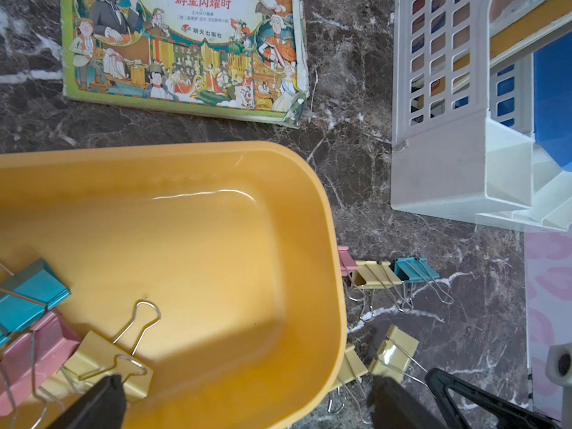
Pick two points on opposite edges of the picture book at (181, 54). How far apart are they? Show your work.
Physical size: about 18.4 cm
Edges: (63, 54), (305, 54)
Size in the image = 305 - 63 = 242 px
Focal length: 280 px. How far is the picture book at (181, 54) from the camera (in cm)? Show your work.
Depth = focal length * physical size / size in the image = 280 * 18.4 / 242 = 21.3 cm
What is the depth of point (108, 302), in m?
0.186
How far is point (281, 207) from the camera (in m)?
0.221
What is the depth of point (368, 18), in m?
0.305
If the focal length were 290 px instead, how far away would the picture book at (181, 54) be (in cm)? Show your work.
Depth = focal length * physical size / size in the image = 290 * 18.4 / 242 = 22.0 cm
